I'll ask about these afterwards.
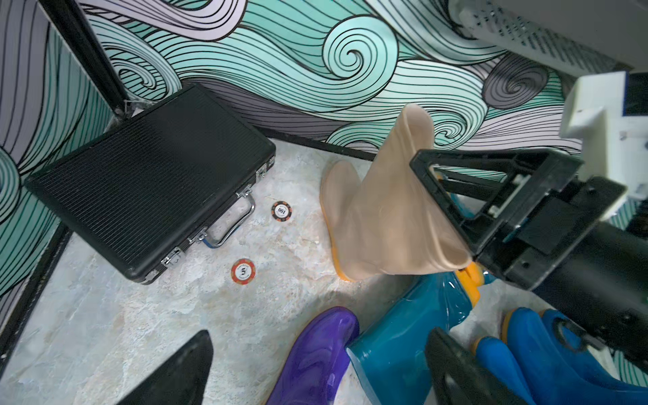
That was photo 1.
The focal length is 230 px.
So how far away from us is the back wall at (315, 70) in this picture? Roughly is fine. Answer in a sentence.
The distance between the lens and the back wall at (315, 70) is 424 millimetres.
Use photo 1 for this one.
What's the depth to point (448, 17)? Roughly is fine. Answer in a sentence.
Point (448, 17) sits 345 millimetres from the camera.
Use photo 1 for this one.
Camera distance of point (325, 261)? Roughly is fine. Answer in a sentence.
Point (325, 261) lies at roughly 440 millimetres from the camera.
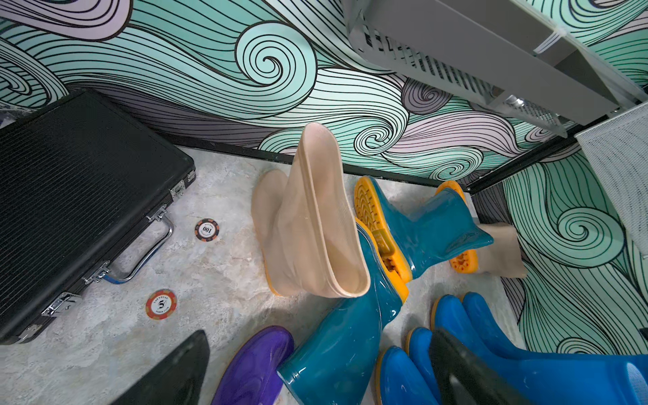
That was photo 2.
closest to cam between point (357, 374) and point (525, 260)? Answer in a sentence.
In this photo, of point (357, 374) and point (525, 260), the one closer to the camera is point (357, 374).
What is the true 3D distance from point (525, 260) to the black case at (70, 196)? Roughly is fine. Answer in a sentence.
In the real scene, point (525, 260) and the black case at (70, 196) are separated by 1050 millimetres, point to point.
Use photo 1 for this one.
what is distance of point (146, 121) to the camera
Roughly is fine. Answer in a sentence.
Measured from the camera, point (146, 121) is 389 millimetres away.
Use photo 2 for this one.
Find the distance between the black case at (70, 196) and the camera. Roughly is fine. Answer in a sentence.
Along the camera's viewing axis, the black case at (70, 196) is 313 millimetres out.
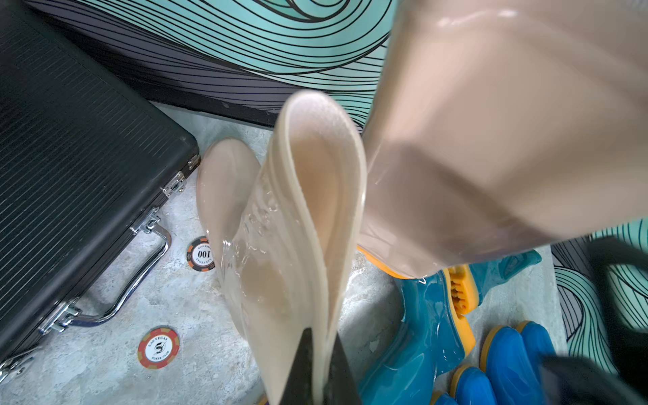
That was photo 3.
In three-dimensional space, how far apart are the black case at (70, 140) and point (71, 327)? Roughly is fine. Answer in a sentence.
The segment joining the black case at (70, 140) and point (71, 327) has a length of 180 millimetres.
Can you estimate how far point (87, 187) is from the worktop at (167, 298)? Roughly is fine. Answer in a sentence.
Measured point to point, the worktop at (167, 298) and point (87, 187) are 138 millimetres apart.
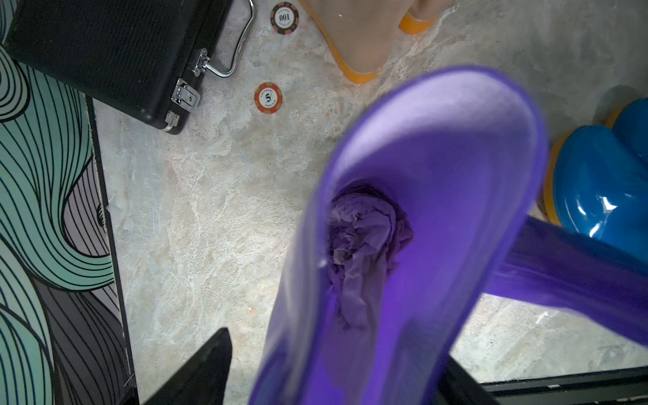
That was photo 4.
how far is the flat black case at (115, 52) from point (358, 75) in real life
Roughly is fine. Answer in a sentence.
Measured in 3D, the distance from point (358, 75) to the flat black case at (115, 52) is 299 millimetres.
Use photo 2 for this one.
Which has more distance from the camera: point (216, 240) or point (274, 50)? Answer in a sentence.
Between point (274, 50) and point (216, 240), the one lying at greater depth is point (216, 240).
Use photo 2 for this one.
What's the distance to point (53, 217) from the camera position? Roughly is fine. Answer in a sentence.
The camera is separated from point (53, 217) by 297 millimetres.
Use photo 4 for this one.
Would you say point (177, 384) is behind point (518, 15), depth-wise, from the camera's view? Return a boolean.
false
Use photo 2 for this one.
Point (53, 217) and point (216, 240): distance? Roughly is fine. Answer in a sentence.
The segment joining point (53, 217) and point (216, 240) has a length of 204 millimetres.
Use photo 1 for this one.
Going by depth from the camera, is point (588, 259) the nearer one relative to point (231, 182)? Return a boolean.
true
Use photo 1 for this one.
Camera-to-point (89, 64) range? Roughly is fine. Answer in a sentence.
Looking through the camera, point (89, 64) is about 395 millimetres away.
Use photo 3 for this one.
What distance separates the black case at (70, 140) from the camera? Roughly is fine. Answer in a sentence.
The depth of the black case at (70, 140) is 214 millimetres.
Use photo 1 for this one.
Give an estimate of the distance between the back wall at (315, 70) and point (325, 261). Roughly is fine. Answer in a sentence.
The real-world distance between the back wall at (315, 70) and point (325, 261) is approximately 340 millimetres.
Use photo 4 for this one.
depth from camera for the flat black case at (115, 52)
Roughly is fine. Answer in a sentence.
From the lens, the flat black case at (115, 52) is about 273 millimetres away.
